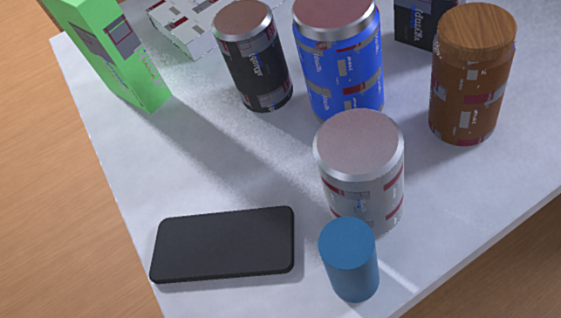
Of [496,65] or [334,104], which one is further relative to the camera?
[334,104]

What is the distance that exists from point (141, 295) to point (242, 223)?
1060 mm

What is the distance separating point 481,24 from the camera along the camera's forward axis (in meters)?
0.366

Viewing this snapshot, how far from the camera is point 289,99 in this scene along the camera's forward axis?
54.2cm

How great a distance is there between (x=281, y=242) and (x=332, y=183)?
0.107m

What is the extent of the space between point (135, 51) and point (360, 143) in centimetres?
31.2

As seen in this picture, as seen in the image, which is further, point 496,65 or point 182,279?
point 182,279

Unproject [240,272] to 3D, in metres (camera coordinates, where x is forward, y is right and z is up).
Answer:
(0.427, -0.037, -0.106)

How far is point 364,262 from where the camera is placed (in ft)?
1.087

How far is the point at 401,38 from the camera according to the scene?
21.96 inches

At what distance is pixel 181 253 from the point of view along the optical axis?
0.453 m

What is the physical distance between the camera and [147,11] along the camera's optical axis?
2.198 ft

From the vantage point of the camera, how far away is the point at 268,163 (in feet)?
1.647

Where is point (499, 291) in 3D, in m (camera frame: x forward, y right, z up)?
(1.157, 0.576, -0.348)

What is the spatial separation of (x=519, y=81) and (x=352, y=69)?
21.3 centimetres

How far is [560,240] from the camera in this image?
119.2 cm
